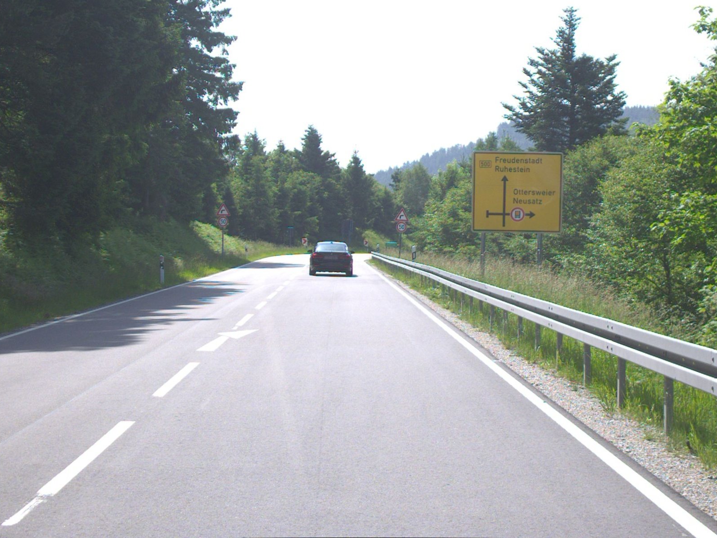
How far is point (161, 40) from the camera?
4717cm

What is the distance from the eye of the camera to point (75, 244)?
47.2 m

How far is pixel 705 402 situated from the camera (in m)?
12.3

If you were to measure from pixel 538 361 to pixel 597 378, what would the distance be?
3.23 metres

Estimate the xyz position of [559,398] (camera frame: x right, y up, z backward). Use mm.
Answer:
(1918, -1230, -14669)

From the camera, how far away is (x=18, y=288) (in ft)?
116

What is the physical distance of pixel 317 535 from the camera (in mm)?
7865

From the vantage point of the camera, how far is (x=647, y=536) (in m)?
7.89

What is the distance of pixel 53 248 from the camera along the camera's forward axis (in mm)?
43704

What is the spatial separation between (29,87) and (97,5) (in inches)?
129

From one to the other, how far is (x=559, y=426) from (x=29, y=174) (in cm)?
4086

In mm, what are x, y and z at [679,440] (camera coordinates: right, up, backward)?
(2388, -1270, -11418)

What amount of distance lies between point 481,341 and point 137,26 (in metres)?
26.6

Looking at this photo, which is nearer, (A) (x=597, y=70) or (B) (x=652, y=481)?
(B) (x=652, y=481)

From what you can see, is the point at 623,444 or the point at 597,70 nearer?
the point at 623,444

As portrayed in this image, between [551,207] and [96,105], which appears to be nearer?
[551,207]

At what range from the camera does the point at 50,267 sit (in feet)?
130

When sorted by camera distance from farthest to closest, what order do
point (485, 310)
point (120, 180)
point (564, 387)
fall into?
1. point (120, 180)
2. point (485, 310)
3. point (564, 387)

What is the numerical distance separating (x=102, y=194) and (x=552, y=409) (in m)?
37.6

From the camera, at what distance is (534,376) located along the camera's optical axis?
56.4 feet

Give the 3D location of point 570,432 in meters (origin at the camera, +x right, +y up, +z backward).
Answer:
(1.67, -1.28, -12.10)

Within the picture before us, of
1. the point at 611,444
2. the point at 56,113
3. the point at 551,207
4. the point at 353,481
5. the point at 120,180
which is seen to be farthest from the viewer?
the point at 120,180

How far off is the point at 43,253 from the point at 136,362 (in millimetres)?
24523
